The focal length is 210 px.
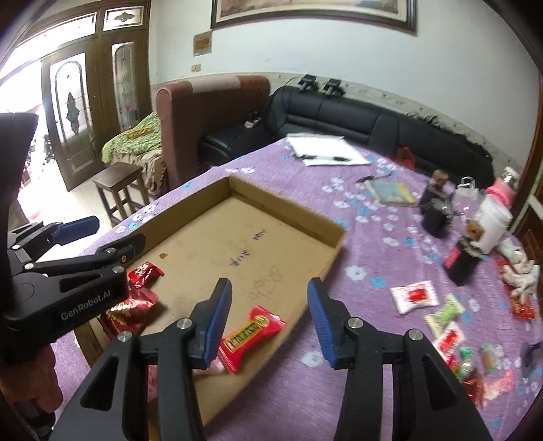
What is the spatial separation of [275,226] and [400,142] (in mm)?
1244

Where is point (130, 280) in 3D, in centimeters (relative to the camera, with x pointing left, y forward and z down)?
(15.7, 19.0, 5.9)

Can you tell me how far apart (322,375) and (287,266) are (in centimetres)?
13.0

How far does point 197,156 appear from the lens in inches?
50.96

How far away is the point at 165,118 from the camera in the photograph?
101.6 cm

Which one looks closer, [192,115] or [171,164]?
[192,115]

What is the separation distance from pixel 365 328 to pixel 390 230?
283 millimetres

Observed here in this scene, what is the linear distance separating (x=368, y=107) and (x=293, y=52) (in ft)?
2.633

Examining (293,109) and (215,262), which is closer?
(215,262)

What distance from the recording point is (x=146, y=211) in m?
0.291

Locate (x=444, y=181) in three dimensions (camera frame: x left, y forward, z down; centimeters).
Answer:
(-35.6, 30.8, -9.4)

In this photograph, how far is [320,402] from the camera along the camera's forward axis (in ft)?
0.431

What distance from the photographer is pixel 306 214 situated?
10.62 inches

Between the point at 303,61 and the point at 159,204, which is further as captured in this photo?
the point at 303,61

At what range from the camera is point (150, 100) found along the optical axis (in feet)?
7.625

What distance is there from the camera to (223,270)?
0.231 metres

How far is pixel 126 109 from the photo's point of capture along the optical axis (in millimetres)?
2085
